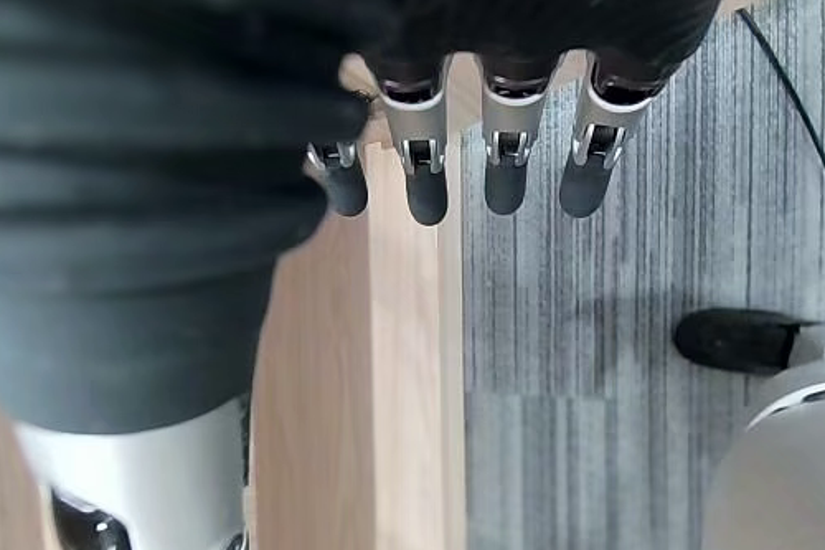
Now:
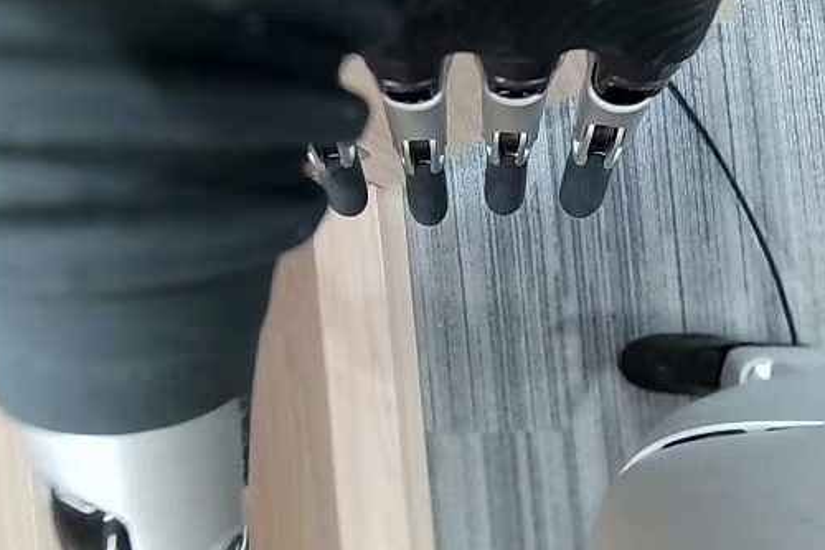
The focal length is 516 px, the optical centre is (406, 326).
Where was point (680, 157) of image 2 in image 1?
[764, 121]
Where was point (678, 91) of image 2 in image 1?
[770, 48]
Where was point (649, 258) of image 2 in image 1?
[718, 228]
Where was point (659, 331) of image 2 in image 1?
[719, 305]
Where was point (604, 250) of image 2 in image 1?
[670, 216]
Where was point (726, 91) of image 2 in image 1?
[823, 52]
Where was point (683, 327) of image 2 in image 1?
[747, 303]
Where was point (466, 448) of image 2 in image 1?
[504, 408]
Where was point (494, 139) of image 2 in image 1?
on the gripper
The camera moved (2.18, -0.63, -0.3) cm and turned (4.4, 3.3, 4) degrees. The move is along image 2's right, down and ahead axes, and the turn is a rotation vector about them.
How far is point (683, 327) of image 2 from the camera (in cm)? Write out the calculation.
Same point in image 1: (747, 303)
Lens distortion: small
Without the rotation = (747, 303) rotated by (-4.4, -3.3, -4) degrees = (704, 321)
Parallax in x = 704 − 683 = 21 px
Pixels from centre = 704 − 406 = 298 px
Depth = (focal length × move right − pixels from centre × move ahead) ÷ parallax = (516 × 2.18 − 298 × (-0.3)) ÷ 21 = (1124.88 − (-89.4)) ÷ 21 = 1214.28 ÷ 21 = 57.8 cm
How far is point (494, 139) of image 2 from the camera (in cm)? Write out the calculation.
Same point in image 1: it moves with the camera, so can't triangulate
Depth by eye ≈ 16.4 cm
